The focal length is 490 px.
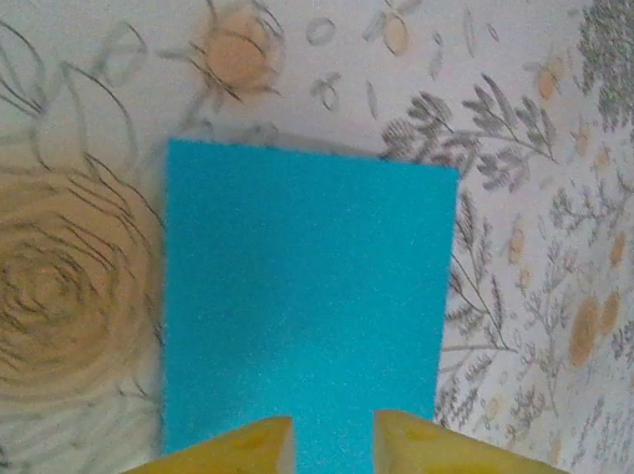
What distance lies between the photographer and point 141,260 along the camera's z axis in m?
0.09

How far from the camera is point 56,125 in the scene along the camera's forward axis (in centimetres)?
7.7

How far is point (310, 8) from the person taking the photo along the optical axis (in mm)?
106

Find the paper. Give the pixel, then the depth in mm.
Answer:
[303,283], 110 mm

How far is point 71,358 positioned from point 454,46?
12.7 cm

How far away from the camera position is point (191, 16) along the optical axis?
89 millimetres

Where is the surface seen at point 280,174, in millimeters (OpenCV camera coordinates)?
(-7, -13, 102)

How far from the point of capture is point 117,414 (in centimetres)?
8.9

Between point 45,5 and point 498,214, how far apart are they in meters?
0.15

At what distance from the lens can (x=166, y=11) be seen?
0.09 m

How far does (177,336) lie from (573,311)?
21.5cm

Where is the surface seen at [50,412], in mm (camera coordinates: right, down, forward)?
(-45, 30, 81)

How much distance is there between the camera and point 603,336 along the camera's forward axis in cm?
27.9

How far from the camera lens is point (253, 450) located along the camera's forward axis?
0.07 metres

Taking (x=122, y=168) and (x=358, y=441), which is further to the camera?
(x=358, y=441)

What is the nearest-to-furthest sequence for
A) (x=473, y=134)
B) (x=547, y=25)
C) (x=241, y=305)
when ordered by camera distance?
(x=241, y=305)
(x=473, y=134)
(x=547, y=25)

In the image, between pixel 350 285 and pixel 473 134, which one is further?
pixel 473 134

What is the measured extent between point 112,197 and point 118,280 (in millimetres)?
15
